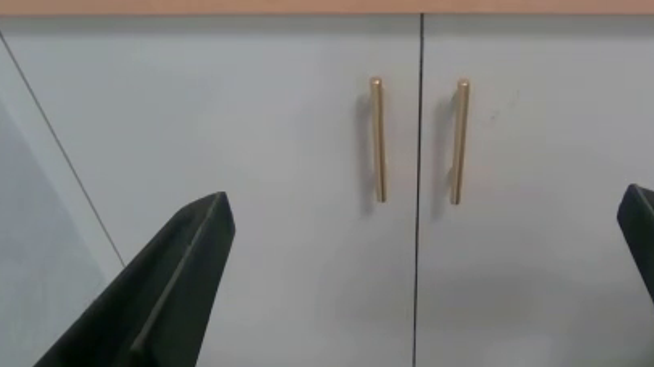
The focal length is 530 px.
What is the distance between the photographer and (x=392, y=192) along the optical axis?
574 mm

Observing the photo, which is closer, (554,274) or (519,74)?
(519,74)

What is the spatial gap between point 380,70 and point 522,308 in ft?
1.290

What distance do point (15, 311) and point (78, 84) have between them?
0.254 metres

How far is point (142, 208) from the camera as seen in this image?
0.645 meters

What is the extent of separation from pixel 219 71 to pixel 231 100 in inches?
1.22

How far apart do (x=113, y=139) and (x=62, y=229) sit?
0.157 m

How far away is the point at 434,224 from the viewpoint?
0.595 metres

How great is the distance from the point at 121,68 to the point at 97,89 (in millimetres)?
40

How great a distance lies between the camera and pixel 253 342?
80.4 centimetres

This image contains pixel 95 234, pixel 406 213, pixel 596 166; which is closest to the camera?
pixel 596 166

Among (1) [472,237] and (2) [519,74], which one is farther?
(1) [472,237]

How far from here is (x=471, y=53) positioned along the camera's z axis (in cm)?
45.8

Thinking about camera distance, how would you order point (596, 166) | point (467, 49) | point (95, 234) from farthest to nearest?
point (95, 234) > point (596, 166) > point (467, 49)

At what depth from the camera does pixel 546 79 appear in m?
0.460

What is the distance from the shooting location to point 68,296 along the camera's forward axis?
0.671m

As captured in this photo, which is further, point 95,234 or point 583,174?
point 95,234

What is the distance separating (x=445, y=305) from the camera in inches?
27.22

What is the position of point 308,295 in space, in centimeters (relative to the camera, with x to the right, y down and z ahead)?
(-2.4, 15.2, 71.1)

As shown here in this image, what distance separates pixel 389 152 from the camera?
1.772ft

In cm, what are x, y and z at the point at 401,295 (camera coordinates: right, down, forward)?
(10.0, 14.9, 68.7)

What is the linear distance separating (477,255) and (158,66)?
40.1 cm

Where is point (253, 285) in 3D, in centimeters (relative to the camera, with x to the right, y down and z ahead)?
(-9.6, 13.7, 71.2)
